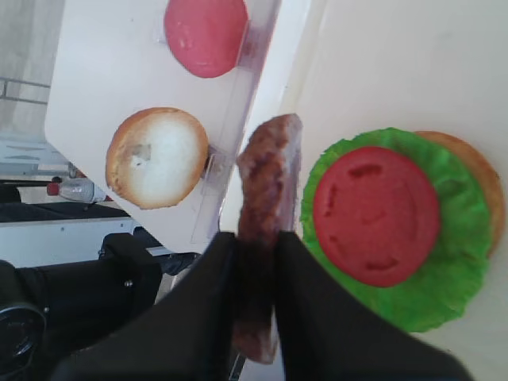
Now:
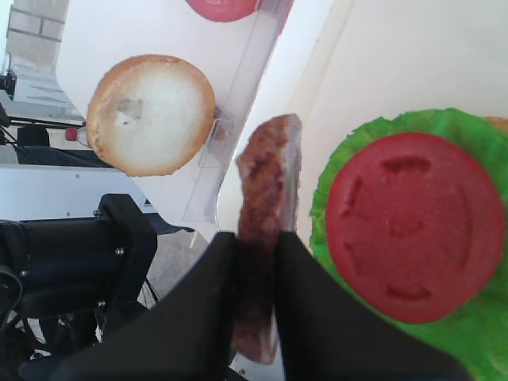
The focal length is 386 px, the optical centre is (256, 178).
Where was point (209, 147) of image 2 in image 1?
[208, 178]
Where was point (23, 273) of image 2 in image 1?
[46, 309]
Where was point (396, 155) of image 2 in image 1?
[358, 165]
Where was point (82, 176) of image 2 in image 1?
[66, 229]
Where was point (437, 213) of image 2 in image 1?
[392, 202]
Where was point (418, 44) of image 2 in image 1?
[364, 84]
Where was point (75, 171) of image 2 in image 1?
[61, 223]
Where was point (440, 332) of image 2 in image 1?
[407, 290]
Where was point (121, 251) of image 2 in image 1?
[130, 283]
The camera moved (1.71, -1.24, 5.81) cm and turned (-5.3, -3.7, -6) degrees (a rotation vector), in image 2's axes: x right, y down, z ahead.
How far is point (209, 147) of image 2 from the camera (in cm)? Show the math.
In image 1: (208, 178)
Lens distortion: small
Corrected for the turn = (208, 178) rotated by (5.3, 3.7, 6) degrees = (235, 139)
Shift in x = 235 - 209 = 26 px
Pixels from centre = 235 - 256 = -21 px
Depth = (focal length * move right - pixels from centre * move ahead) / shift = (386 * 1.71 - (-21) * 5.81) / 26 = (660.06 - (-122.01)) / 26 = 782.07 / 26 = 30.1 cm
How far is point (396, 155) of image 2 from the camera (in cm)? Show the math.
In image 1: (358, 165)
Lens distortion: small
Corrected for the turn = (358, 165) rotated by (5.3, 3.7, 6) degrees = (389, 141)
Shift in y = 141 - 155 = -14 px
Pixels from centre = 141 - 178 = -37 px
Depth = (focal length * move down - pixels from centre * move ahead) / shift = (386 * (-1.24) - (-37) * 5.81) / (-14) = (-478.64 - (-214.97)) / (-14) = -263.67 / (-14) = 18.8 cm
